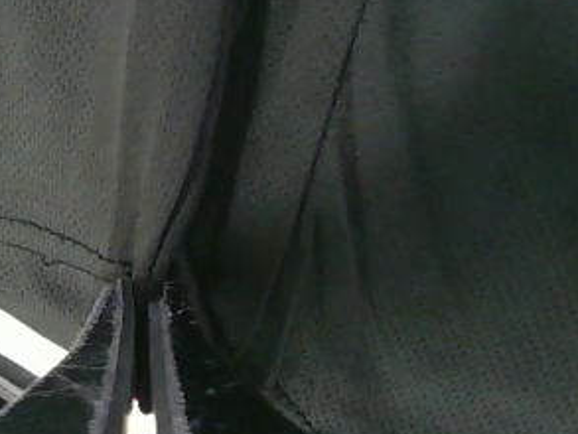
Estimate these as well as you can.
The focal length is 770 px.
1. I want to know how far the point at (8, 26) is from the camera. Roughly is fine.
12 centimetres
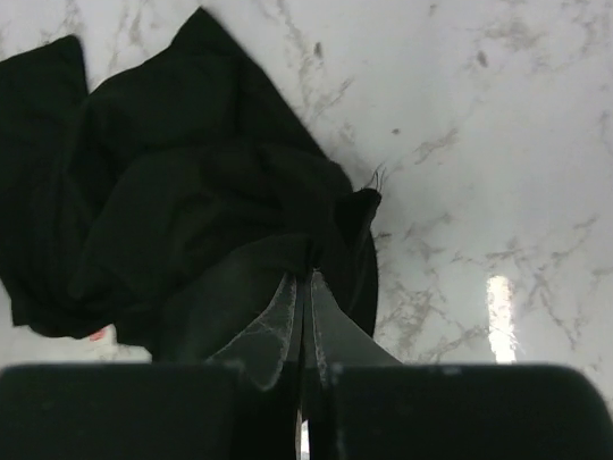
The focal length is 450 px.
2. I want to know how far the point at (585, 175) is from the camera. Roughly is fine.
30 centimetres
